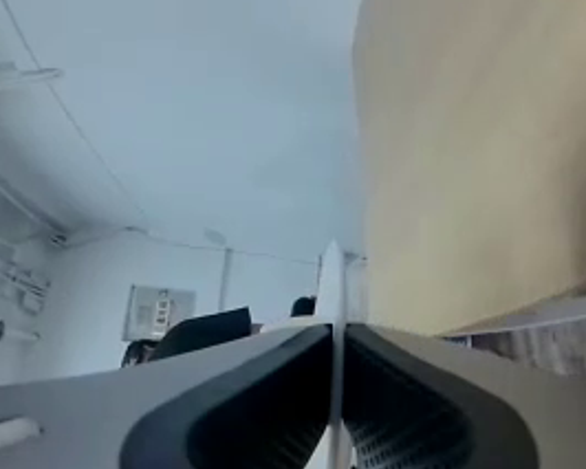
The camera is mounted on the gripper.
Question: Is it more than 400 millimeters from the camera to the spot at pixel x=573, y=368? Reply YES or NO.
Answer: YES

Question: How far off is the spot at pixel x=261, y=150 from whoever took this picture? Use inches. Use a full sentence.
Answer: The distance between the lens and the spot at pixel x=261, y=150 is 70.1 inches.

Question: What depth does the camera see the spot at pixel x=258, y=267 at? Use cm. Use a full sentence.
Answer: The camera is separated from the spot at pixel x=258, y=267 by 333.4 centimeters.

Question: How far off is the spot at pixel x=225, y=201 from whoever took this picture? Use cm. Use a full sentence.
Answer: Seen from the camera, the spot at pixel x=225, y=201 lies at a depth of 242.5 centimeters.

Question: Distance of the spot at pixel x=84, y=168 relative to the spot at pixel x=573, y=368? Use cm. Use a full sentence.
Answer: A straight line from the spot at pixel x=573, y=368 to the spot at pixel x=84, y=168 would be 294.7 centimeters long.

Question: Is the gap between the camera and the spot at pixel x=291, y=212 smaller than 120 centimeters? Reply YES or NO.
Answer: NO

